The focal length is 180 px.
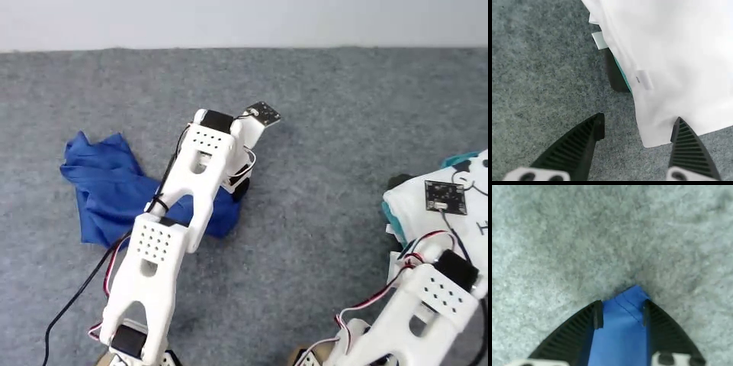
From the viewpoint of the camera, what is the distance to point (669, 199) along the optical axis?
0.315ft

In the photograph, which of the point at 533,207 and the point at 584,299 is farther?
the point at 584,299

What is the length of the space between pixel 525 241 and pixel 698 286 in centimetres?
11.0

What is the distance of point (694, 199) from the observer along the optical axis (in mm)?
96

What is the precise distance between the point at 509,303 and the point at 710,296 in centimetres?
13.4

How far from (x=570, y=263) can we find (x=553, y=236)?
19 mm

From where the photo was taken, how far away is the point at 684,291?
11.7 centimetres

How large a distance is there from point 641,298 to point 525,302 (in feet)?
0.253

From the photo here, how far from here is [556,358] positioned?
0.079 m

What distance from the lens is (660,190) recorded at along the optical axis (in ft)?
0.309

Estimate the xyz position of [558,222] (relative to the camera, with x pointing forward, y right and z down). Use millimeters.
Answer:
(101, -30, -30)

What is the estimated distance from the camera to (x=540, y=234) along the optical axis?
0.104 metres

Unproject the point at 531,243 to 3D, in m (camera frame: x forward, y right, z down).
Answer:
(0.106, -0.048, -0.019)

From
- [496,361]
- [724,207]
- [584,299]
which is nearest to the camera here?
[724,207]

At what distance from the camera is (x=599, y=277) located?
0.113 meters

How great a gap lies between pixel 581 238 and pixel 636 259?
3.5cm

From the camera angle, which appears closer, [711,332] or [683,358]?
[683,358]

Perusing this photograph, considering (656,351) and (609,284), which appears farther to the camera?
(609,284)

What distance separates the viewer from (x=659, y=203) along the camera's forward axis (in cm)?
9.7

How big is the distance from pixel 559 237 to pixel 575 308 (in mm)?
48

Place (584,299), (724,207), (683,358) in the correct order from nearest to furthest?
(683,358) → (724,207) → (584,299)

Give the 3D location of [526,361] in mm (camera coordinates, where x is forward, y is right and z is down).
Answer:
(73, -35, 35)

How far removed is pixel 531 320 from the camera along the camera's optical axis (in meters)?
0.127
